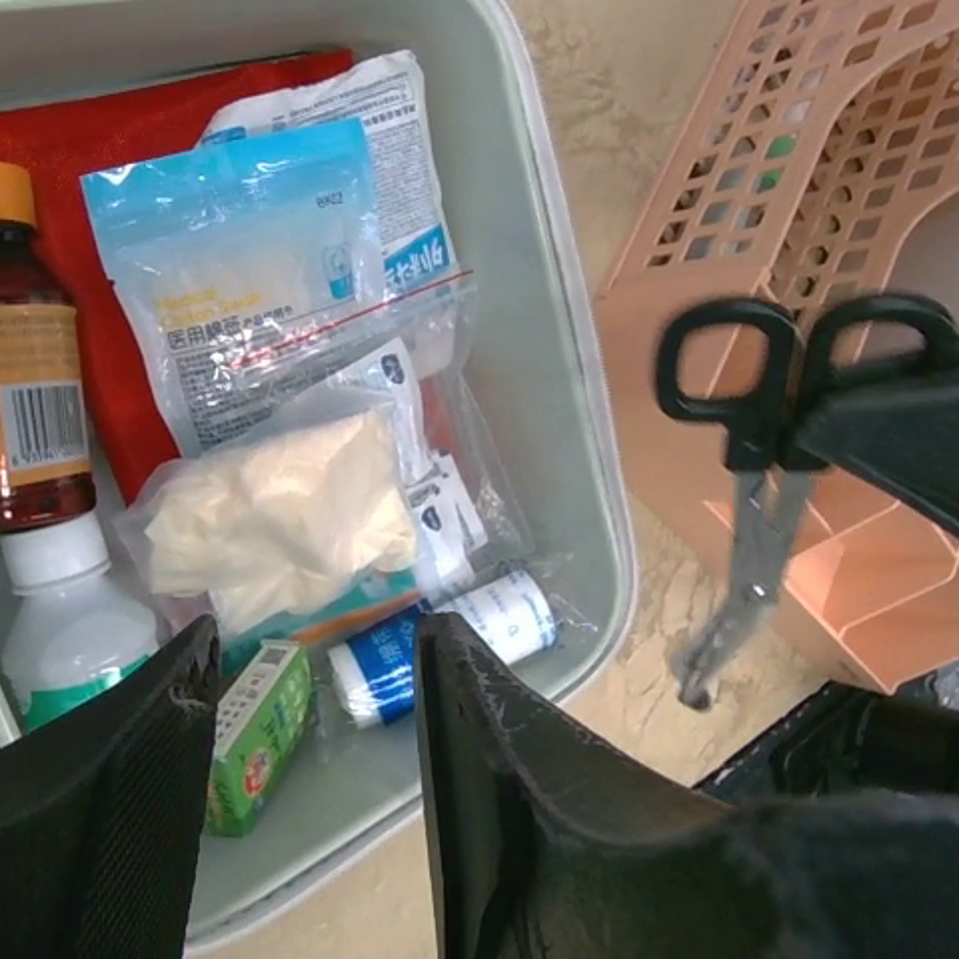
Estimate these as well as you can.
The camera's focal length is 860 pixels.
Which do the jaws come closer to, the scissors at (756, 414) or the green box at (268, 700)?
the scissors

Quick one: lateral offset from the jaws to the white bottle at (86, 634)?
left 7.6 cm

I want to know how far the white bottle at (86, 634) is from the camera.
24.8 cm

